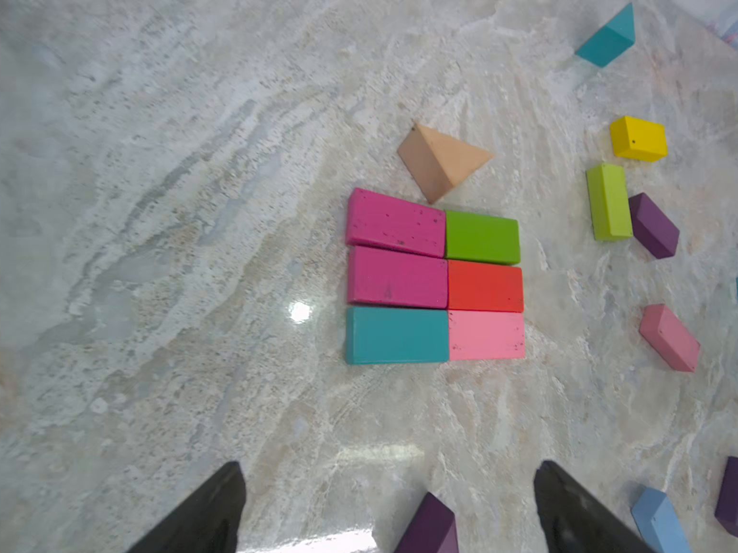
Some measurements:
The distance from the fingertips to the teal brick at (390, 335) is 0.09m.
The approach-axis offset between the TCP and the yellow brick at (639, 138) is 0.27m.
Laterally, the yellow brick at (639, 138) lies away from the gripper tips by 0.23m right.
